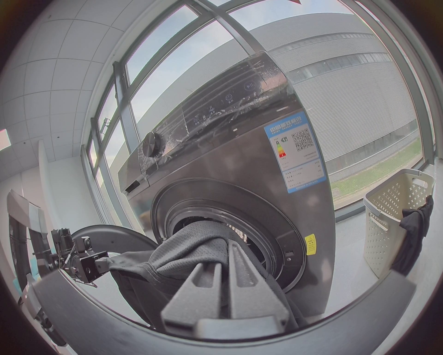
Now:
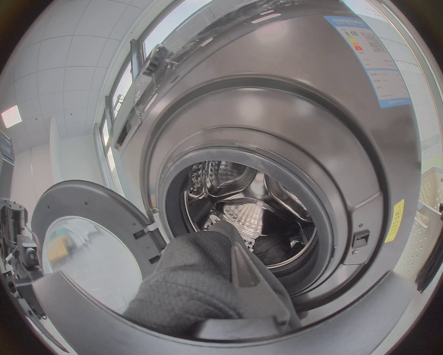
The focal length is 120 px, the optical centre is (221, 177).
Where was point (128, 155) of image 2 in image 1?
[137, 202]
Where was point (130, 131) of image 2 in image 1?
[138, 186]
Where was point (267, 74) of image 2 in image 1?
[222, 180]
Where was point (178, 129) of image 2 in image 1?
[178, 195]
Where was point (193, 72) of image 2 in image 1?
[182, 168]
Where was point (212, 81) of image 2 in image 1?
[194, 177]
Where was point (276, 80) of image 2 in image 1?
[227, 183]
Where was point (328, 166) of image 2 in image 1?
[257, 220]
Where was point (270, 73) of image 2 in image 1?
[224, 179]
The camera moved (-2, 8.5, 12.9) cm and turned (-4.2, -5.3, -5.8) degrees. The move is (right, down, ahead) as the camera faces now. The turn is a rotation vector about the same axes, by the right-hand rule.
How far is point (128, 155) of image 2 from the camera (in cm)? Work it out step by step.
In image 1: (137, 202)
Lens distortion: too large to triangulate
Estimated depth ≈ 25.7 cm
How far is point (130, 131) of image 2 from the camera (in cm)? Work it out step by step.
In image 1: (138, 186)
Lens distortion: too large to triangulate
Estimated depth ≈ 22.1 cm
